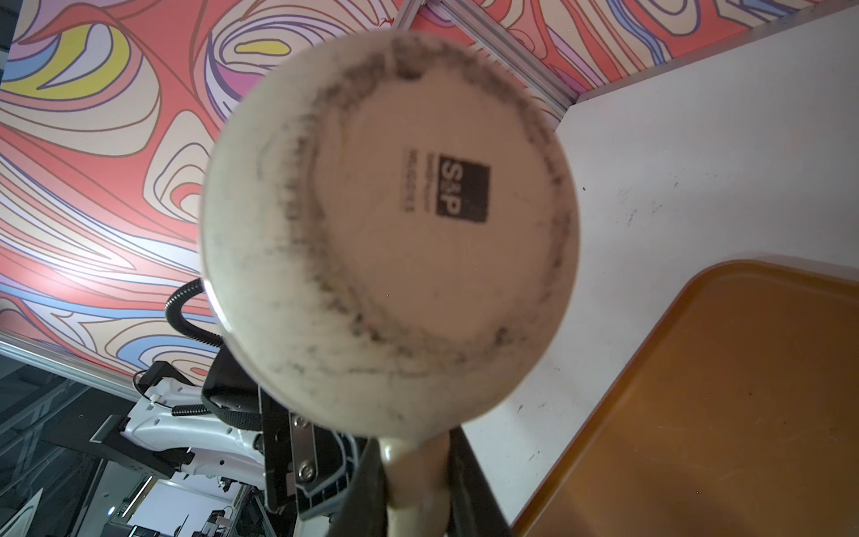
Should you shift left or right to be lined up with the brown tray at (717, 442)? Confirmed: right.
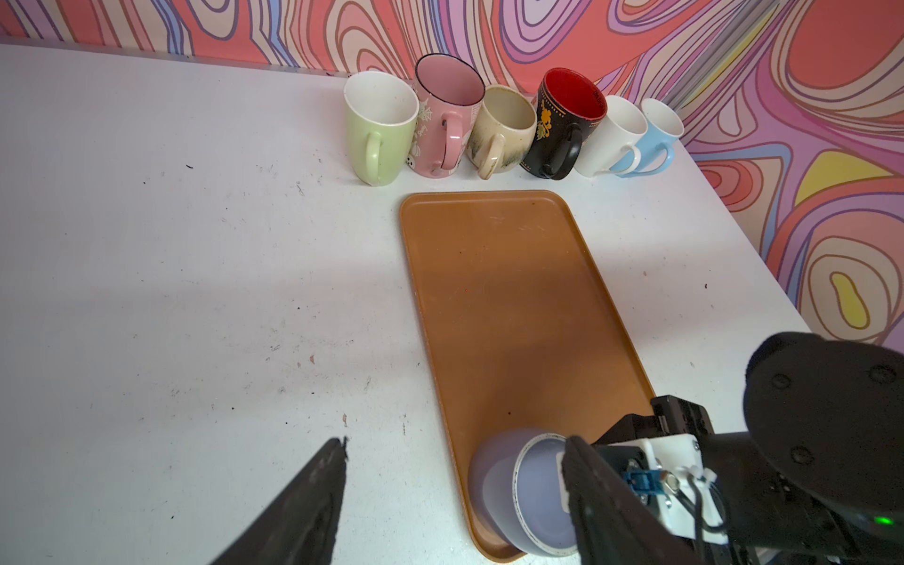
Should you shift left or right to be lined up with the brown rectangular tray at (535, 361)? Confirmed: right.
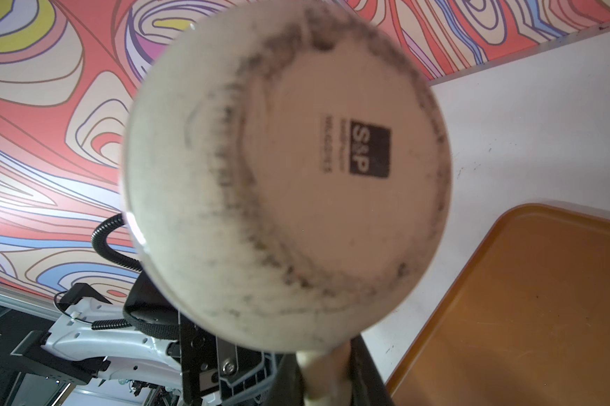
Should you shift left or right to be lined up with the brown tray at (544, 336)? Confirmed: right.
